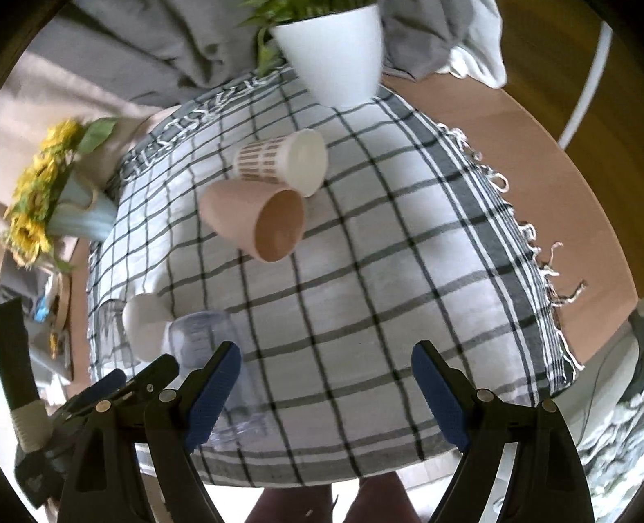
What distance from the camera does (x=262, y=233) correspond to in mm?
243

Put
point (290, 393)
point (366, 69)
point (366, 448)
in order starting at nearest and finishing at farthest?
point (366, 448)
point (290, 393)
point (366, 69)

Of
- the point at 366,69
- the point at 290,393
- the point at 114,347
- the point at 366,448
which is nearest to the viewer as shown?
the point at 366,448

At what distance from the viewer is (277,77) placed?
0.38m

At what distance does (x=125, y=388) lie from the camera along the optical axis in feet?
0.31

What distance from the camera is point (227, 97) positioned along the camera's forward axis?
1.276ft

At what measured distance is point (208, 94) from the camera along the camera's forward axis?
0.38m

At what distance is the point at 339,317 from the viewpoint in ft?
0.74

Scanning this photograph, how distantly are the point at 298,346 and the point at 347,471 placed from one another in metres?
0.13

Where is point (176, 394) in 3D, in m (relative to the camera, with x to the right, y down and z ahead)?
(-0.051, 0.045, 0.068)

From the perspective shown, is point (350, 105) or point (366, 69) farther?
point (350, 105)

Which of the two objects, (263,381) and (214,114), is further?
(214,114)

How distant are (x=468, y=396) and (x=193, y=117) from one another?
1.848ft

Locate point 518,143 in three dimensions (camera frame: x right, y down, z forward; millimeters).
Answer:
(266, -167, 237)

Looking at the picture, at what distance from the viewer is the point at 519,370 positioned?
0.16 metres

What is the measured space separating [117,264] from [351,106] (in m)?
0.48

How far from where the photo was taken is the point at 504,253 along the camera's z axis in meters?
0.20

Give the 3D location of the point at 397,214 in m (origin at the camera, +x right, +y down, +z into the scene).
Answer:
(0.076, -0.048, 0.243)

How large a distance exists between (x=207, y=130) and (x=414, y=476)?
0.60 m

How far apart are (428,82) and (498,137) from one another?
0.15 meters

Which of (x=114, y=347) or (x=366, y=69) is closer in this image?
(x=366, y=69)

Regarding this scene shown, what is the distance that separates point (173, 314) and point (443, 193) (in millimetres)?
351

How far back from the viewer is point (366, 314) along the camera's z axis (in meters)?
0.22
